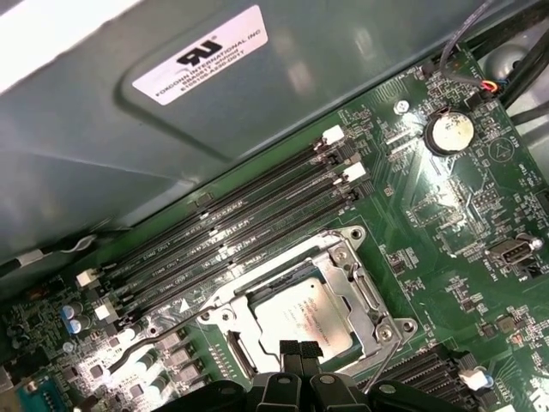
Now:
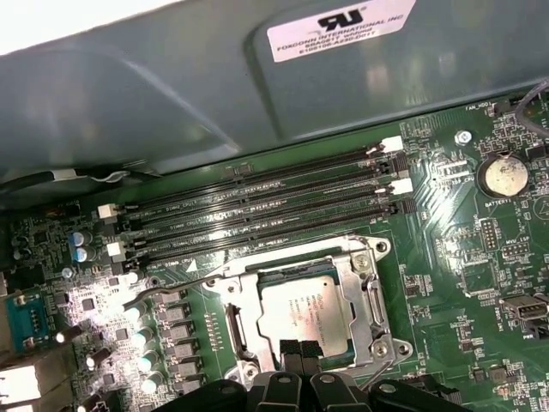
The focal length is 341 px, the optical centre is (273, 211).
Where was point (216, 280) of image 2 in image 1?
[209, 312]
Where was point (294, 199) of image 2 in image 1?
[260, 213]
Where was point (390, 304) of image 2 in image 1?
[382, 286]
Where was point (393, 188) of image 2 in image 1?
[347, 176]
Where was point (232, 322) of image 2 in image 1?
[236, 348]
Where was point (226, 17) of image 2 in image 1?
[79, 89]
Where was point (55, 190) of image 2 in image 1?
[33, 272]
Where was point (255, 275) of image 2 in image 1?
[243, 296]
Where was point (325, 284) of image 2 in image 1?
[312, 286]
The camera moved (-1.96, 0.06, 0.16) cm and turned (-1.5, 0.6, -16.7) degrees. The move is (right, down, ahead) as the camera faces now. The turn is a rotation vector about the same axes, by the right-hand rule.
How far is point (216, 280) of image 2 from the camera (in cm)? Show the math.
Match in image 1: (209, 312)
Lens distortion: small
Corrected for the turn = (209, 312) rotated by (1.5, -0.6, 16.7) degrees = (181, 280)
Disparity in x = 181 - 216 = -35 px
Pixels from centre = 181 - 273 = -92 px
Depth = (focal length * move right - pixels from centre * move ahead) / disparity = (341 * (-1.96) - (-92) * 0.16) / (-35) = (-668.36 - (-14.72)) / (-35) = -653.64 / (-35) = 18.7 cm
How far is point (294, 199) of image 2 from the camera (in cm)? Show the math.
Match in image 1: (260, 213)
Lens distortion: small
Corrected for the turn = (260, 213) rotated by (1.5, -0.6, 16.7) degrees = (258, 200)
Disparity in x = 258 - 294 = -36 px
Pixels from centre = 258 - 273 = -15 px
Depth = (focal length * move right - pixels from centre * move ahead) / disparity = (341 * (-1.96) - (-15) * 0.16) / (-36) = (-668.36 - (-2.4)) / (-36) = -665.96 / (-36) = 18.5 cm
